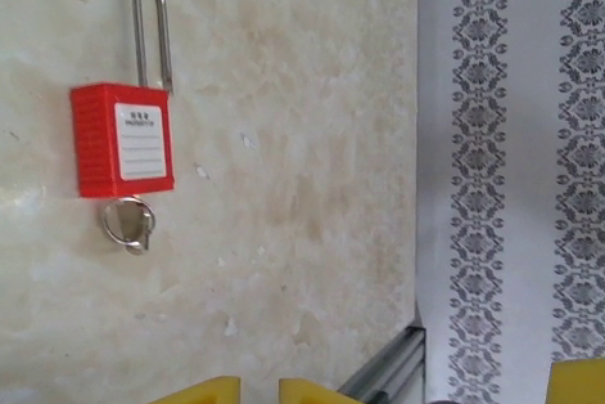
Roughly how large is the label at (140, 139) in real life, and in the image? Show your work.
Real size ~ 3.1 cm
Opposite edges: (137, 105), (144, 180)
Apparent size = sqrt((144 - 137)**2 + (180 - 105)**2) = 75 px
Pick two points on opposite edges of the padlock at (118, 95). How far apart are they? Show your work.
Real size ~ 4.3 cm
Opposite edges: (71, 96), (170, 94)
Apparent size = sqrt((170 - 71)**2 + (96 - 94)**2) = 99 px
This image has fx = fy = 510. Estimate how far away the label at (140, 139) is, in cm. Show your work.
Distance from the camera = focal length * real size / apparent size = 510 * 3.1 / 75 = 21.1 cm
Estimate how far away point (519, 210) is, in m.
0.687
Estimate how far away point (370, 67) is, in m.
0.518
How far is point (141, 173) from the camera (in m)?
0.211
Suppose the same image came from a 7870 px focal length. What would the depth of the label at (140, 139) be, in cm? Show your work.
Distance from the camera = focal length * real size / apparent size = 7870 * 3.1 / 75 = 325.3 cm
